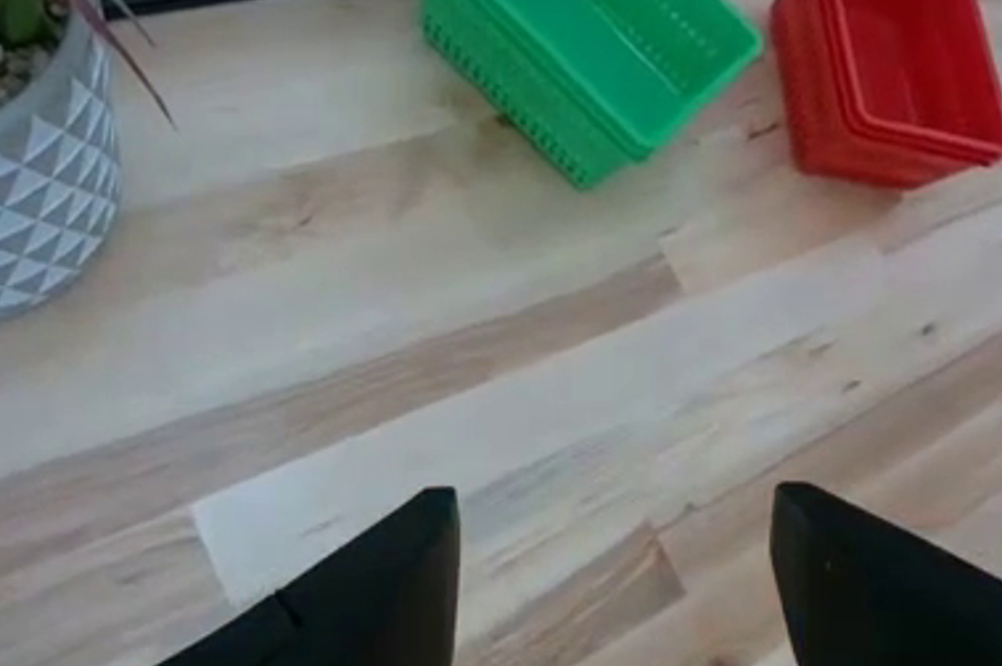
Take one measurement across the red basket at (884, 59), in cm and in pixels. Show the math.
Real span: about 12.7 cm
Edges: (781, 69), (978, 20)
Span in the image = sqrt((978 - 781)^2 + (69 - 20)^2) = 203 px
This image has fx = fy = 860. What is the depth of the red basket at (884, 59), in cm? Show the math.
Distance = focal length * real span / span in the image = 860 * 12.7 / 203 = 53.8 cm
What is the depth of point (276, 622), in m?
0.069
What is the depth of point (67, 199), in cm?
30.2
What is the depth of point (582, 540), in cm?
40.0
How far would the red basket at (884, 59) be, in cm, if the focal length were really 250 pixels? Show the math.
Distance = focal length * real span / span in the image = 250 * 12.7 / 203 = 15.6 cm
